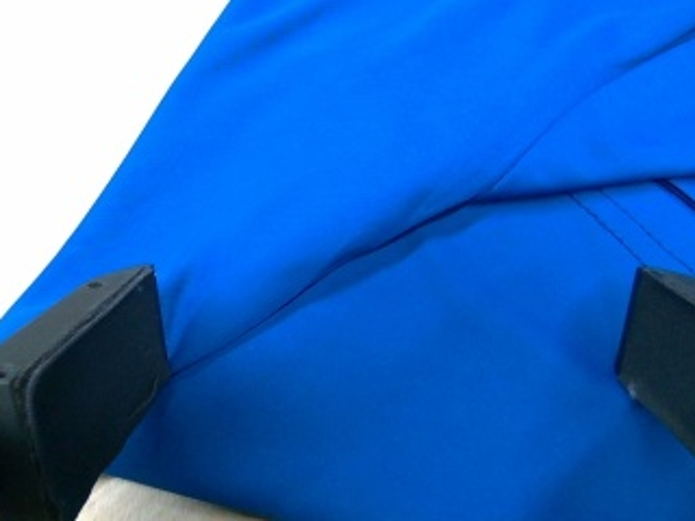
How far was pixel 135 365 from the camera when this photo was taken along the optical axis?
0.076 meters

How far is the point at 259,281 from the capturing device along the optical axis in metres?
0.097

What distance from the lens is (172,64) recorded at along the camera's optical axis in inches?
5.91

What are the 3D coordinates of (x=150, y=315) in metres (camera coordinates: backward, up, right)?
(-0.079, -0.009, -0.033)

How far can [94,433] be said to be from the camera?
2.58 inches

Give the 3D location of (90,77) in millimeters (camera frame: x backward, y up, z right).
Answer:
(-151, 59, -83)

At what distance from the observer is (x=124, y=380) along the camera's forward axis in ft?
0.239

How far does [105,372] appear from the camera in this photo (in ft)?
0.223

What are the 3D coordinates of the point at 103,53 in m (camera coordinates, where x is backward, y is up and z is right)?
(-0.155, 0.069, -0.081)

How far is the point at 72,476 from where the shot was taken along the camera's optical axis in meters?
0.061

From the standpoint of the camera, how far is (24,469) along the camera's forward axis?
54 millimetres

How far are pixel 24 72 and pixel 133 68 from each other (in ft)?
0.121

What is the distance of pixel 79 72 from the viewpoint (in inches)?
5.98
